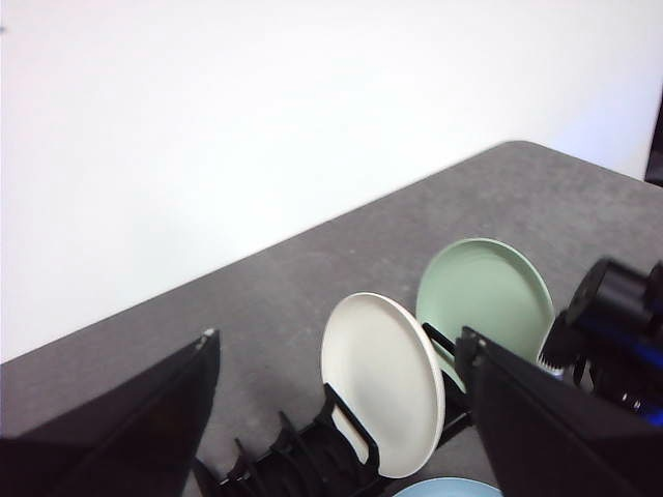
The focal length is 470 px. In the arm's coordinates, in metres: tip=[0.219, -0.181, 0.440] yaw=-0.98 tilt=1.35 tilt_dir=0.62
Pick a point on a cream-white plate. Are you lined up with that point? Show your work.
Cream-white plate: pixel (382, 382)
Where the gripper would land if lowered vertically: below the picture
Error right in the picture ≈ 0.010 m
Error up in the picture ≈ 0.273 m
Picture right, in the arm's axes = (cos(yaw), sin(yaw)) = (cos(-0.98), sin(-0.98)) = (0.557, -0.830)
Picture up, in the arm's axes = (-sin(yaw), cos(yaw)) = (0.830, 0.557)
Move = error right × picture right + error up × picture up = 0.010 × (0.557, -0.830) + 0.273 × (0.830, 0.557) = (0.232, 0.144) m
Goal = tip + move = (0.219, -0.181) + (0.232, 0.144) = (0.451, -0.037) m
Length of the move = √(0.232² + 0.144²) = 0.273 m
Lined up (within 0.02 m)? 0.273 ≥ 0.02, so no
